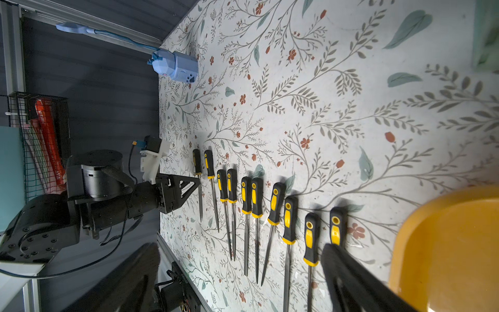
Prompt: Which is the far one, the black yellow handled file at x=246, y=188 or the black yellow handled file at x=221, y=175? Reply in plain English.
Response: I'd go with the black yellow handled file at x=221, y=175.

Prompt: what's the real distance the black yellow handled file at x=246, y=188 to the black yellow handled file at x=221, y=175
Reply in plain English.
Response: 3.1 inches

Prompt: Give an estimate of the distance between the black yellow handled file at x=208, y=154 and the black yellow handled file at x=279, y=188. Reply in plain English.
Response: I'd say 8.1 inches.

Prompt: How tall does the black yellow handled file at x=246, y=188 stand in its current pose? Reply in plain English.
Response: It stands 0.6 inches high.

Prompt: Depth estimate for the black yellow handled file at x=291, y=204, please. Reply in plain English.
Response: Estimated at 9.3 inches.

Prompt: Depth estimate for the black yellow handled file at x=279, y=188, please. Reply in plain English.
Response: About 9.8 inches.

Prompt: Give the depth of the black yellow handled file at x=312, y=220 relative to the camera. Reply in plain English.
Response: Depth: 8.3 inches.

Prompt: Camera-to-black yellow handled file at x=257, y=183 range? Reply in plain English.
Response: It's about 11.1 inches away.

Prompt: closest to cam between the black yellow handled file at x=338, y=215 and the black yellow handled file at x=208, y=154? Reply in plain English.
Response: the black yellow handled file at x=338, y=215

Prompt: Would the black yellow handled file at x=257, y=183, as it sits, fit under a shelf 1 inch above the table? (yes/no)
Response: Yes.

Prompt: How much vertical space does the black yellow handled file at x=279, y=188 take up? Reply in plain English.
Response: Its top is 0.6 inches up.

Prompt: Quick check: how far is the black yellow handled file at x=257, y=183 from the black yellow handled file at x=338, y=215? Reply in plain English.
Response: They're about 4.9 inches apart.

